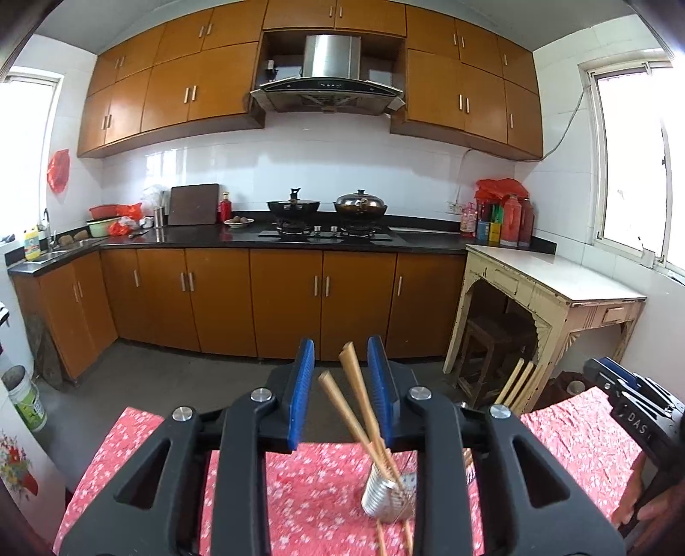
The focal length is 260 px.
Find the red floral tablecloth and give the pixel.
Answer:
(121, 445)

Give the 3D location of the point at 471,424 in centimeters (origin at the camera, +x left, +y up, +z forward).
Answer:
(-4.3, -4.8, 7.0)

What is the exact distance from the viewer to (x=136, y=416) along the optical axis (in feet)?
1.097

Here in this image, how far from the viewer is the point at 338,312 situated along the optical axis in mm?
1422

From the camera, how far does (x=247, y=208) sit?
174.8 centimetres

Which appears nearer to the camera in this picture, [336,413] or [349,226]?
[336,413]

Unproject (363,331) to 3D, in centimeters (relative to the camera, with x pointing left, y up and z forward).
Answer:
(-11.9, -30.4, 147.6)

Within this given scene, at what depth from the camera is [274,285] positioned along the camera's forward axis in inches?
53.03

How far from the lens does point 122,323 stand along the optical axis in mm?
1366

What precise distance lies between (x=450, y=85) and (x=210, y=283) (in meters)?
1.859

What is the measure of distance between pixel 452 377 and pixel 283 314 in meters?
1.074

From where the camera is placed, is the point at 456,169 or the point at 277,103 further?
the point at 456,169

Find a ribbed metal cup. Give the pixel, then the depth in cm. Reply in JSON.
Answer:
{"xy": [381, 498], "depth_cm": 23.3}

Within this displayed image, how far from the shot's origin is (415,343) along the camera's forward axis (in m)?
1.535

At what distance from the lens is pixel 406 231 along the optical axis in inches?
68.94

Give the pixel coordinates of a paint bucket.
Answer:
(25, 402)

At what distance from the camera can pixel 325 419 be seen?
112.4cm

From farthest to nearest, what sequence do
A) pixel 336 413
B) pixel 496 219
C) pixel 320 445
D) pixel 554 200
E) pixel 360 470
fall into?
pixel 496 219 > pixel 554 200 > pixel 336 413 > pixel 320 445 > pixel 360 470

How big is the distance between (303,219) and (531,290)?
1216 millimetres

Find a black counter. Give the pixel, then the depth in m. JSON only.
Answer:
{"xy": [325, 246], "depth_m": 1.301}

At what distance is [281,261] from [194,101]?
116.6cm
